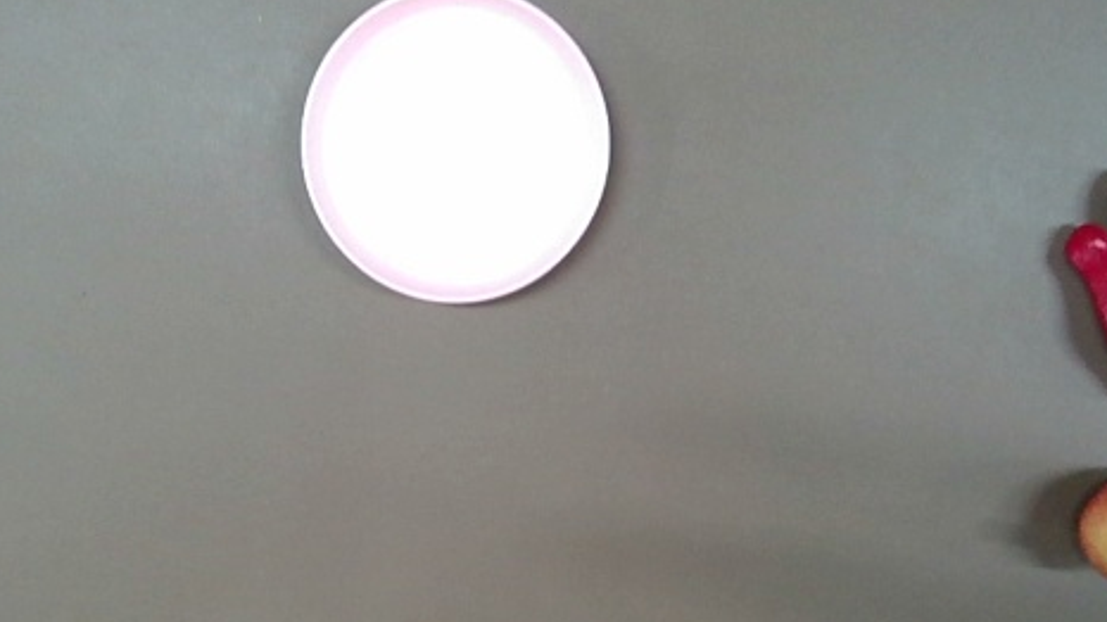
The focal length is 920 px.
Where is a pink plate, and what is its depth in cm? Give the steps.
Location: (454, 110)
Opposite edges: (345, 32), (565, 252)
Apparent size = sqrt((565 - 345)^2 + (252 - 32)^2) = 311 px
True size ≈ 19.7 cm
Distance from the camera = focal length * true size / apparent size = 920 * 19.7 / 311 = 58.3 cm
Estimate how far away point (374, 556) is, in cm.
67.1
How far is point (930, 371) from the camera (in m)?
0.632
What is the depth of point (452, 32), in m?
0.591
